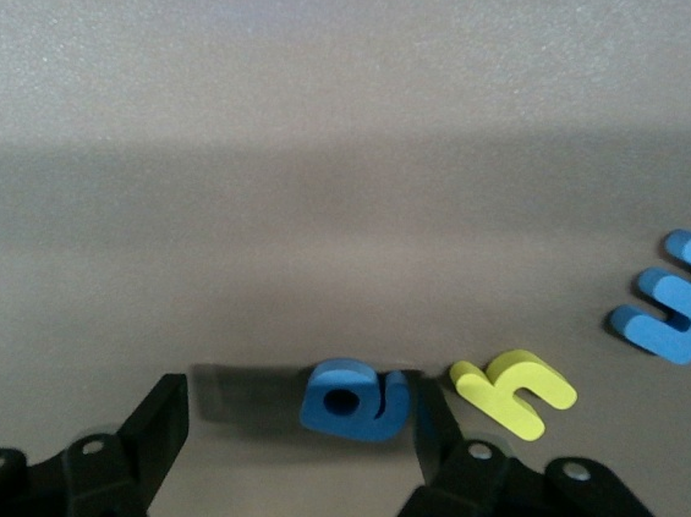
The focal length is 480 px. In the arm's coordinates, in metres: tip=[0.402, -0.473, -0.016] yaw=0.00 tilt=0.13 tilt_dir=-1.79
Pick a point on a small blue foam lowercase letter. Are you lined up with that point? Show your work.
Small blue foam lowercase letter: at (354, 397)
Where the gripper would land: (300, 407)
Error right in the picture ≈ 0.018 m
Error up in the picture ≈ 0.011 m
Picture right, in the arm's axes = (cos(yaw), sin(yaw)) = (cos(0.00), sin(0.00)) = (1.000, 0.000)
Picture up, in the arm's axes = (-sin(yaw), cos(yaw)) = (0.000, 1.000)
Move = error right × picture right + error up × picture up = 0.018 × (1.000, 0.000) + 0.011 × (0.000, 1.000) = (0.018, 0.011) m
Target = tip + move = (0.402, -0.473) + (0.018, 0.011) = (0.420, -0.462) m
Length of the move = √(0.018² + 0.011²) = 0.021 m
Lined up (within 0.02 m)? 0.021 ≥ 0.02, so no
